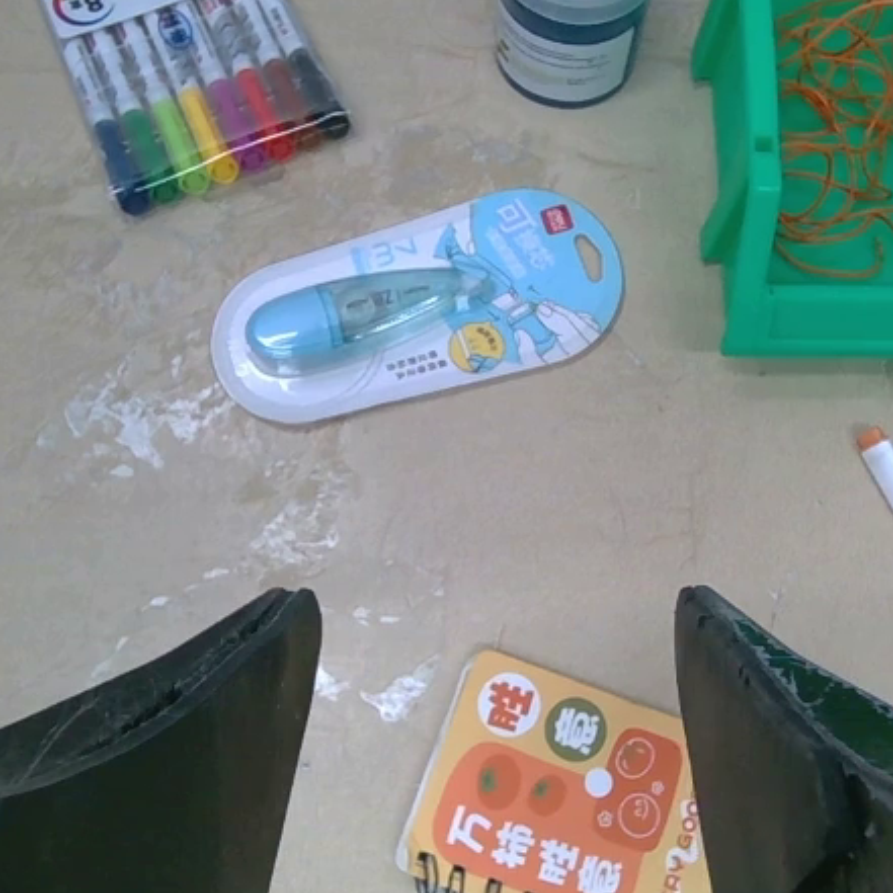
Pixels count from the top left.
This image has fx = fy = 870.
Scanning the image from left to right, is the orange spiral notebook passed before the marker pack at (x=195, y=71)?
no
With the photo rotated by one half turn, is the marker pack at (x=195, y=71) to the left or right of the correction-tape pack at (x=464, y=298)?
right
